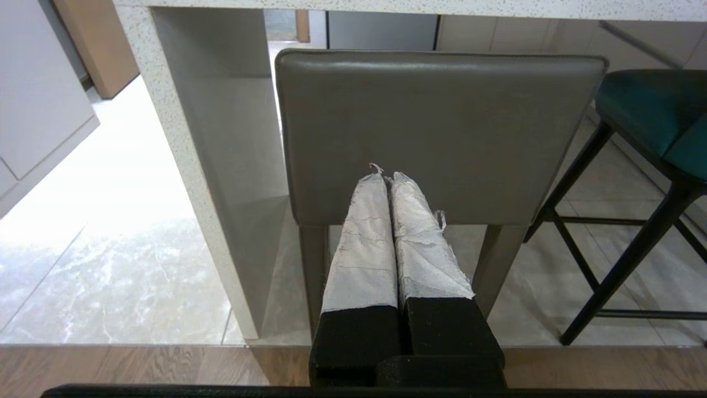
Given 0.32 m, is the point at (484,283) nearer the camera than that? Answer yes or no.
no
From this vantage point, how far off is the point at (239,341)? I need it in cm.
The depth is 97.6 cm.
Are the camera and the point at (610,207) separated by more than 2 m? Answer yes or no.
no
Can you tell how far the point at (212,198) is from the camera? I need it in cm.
Roughly 63.5 cm.
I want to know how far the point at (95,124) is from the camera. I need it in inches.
It's 69.0 in away.
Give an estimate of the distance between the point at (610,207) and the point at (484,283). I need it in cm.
Around 106.2 cm, point to point.
